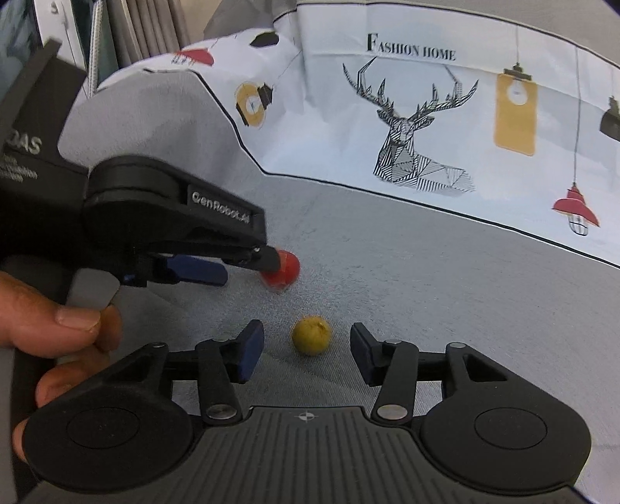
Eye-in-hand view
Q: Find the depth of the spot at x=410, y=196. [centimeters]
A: 29.9
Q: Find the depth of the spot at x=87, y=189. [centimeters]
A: 8.2
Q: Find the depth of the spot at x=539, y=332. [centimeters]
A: 17.4
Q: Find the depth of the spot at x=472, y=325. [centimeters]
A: 19.3
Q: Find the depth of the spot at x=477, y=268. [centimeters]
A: 22.6
